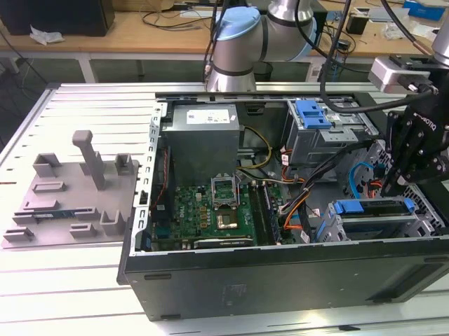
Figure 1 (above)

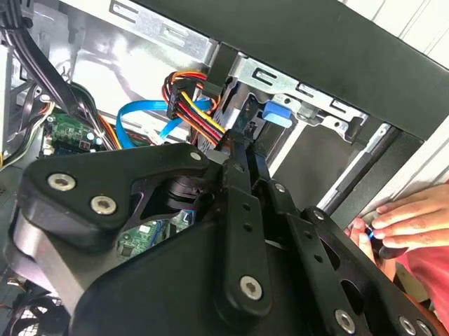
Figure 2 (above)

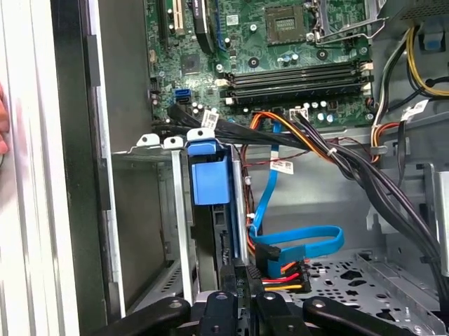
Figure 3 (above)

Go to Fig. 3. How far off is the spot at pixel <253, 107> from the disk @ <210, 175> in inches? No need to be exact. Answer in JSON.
{"answer_in": 6}
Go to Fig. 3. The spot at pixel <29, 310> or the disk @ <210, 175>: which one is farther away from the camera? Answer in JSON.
{"answer": "spot at pixel <29, 310>"}
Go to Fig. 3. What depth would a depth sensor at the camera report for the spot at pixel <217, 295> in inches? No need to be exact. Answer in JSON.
{"answer_in": 4}
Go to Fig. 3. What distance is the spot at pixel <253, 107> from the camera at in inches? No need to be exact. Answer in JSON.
{"answer_in": 12}
